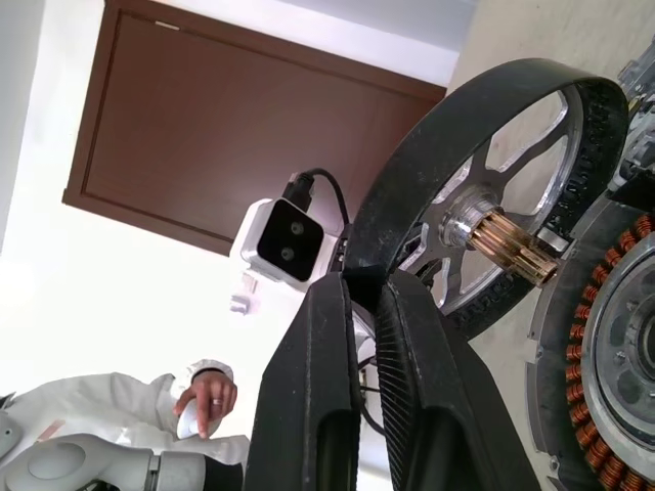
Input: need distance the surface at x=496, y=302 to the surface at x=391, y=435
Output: Just about 0.100 metres.
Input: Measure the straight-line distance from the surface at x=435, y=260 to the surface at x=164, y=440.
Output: ~0.795 metres
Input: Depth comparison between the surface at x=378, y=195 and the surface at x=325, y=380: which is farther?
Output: the surface at x=378, y=195
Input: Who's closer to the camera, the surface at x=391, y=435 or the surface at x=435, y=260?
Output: That would be the surface at x=391, y=435.
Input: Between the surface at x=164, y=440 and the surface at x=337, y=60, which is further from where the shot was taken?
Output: the surface at x=337, y=60
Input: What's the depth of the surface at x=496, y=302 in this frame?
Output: Roughly 0.152 metres.
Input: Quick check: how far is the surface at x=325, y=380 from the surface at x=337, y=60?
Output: About 1.298 metres apart.
